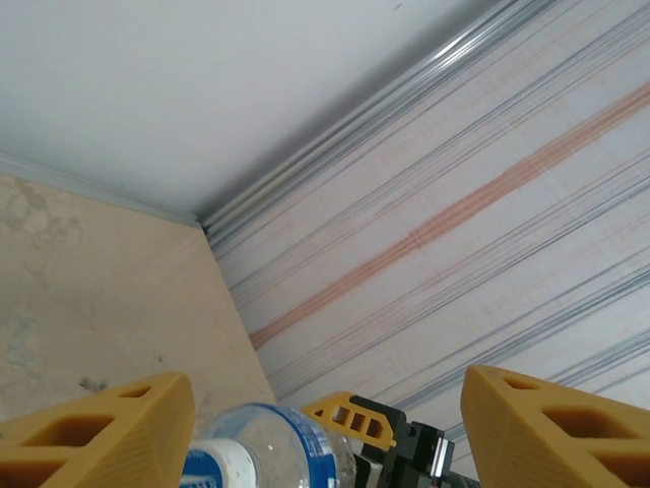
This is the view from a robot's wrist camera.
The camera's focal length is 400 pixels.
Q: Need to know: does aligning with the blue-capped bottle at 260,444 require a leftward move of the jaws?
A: Yes
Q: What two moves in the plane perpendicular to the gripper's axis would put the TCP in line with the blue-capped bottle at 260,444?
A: Left: 1.1 in / down: 3.3 in
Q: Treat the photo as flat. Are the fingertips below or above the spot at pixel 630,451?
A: Above
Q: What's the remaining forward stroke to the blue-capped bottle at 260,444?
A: 1.8 in
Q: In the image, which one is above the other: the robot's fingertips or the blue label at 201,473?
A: The robot's fingertips
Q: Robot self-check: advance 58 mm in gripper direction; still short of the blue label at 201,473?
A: No
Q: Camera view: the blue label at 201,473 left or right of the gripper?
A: Left
